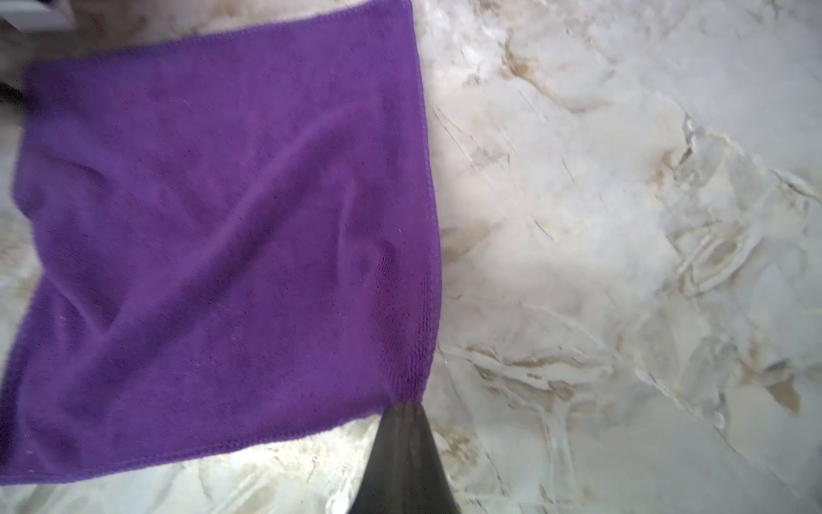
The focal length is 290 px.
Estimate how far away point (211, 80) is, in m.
0.206
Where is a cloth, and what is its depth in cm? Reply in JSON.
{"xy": [224, 189], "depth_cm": 18.3}
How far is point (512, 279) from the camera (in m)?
0.191
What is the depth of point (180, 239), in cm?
17.5
